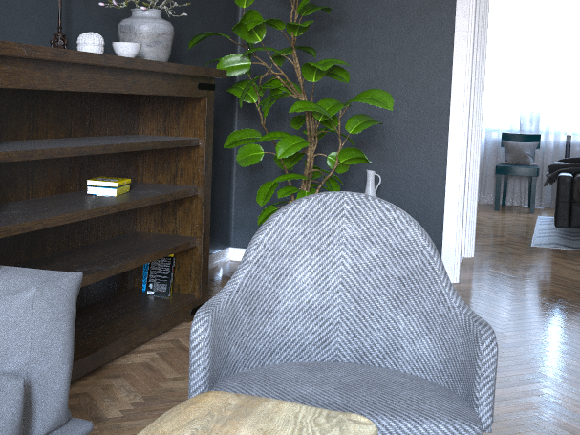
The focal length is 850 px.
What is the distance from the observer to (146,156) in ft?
13.4

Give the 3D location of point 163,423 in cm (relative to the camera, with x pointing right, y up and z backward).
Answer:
(-19, -30, -126)

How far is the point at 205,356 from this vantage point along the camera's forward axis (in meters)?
1.80

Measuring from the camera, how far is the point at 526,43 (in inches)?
359

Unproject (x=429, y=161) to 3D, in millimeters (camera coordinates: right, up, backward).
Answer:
(831, 337, -5073)

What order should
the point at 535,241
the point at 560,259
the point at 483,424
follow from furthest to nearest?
the point at 535,241 → the point at 560,259 → the point at 483,424

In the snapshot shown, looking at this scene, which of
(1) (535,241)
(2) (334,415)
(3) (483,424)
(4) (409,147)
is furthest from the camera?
(1) (535,241)

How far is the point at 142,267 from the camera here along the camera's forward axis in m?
4.16

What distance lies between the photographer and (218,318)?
6.11 feet

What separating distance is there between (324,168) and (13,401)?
364 centimetres

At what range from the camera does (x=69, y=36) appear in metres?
3.52

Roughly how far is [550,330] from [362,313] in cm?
231

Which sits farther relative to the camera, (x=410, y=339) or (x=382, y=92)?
(x=382, y=92)

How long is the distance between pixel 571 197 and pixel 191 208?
3609mm

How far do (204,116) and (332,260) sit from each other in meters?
2.00

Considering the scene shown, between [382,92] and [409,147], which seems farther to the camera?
[409,147]

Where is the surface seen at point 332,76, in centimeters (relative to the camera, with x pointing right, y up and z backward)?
(22, 73, -434)

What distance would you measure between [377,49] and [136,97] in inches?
67.2

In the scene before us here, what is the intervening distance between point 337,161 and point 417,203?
1170mm

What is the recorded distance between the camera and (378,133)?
515 centimetres

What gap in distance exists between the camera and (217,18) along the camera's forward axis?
5011 mm

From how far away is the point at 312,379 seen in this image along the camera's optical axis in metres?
1.90

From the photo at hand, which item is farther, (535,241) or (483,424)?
(535,241)
